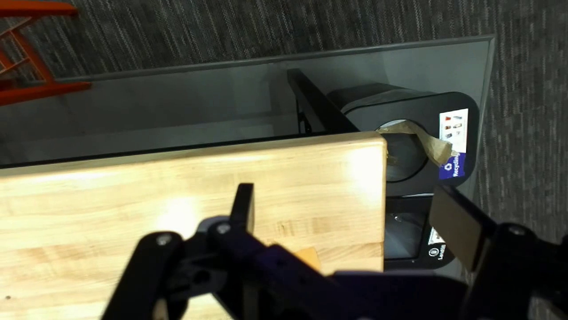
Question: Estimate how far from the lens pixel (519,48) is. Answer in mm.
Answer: 1364mm

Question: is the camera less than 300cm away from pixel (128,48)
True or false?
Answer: True

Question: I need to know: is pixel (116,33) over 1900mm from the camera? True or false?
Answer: False

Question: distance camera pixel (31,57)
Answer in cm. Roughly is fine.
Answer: 117cm

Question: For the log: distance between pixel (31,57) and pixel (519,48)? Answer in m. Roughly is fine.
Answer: 1.90m

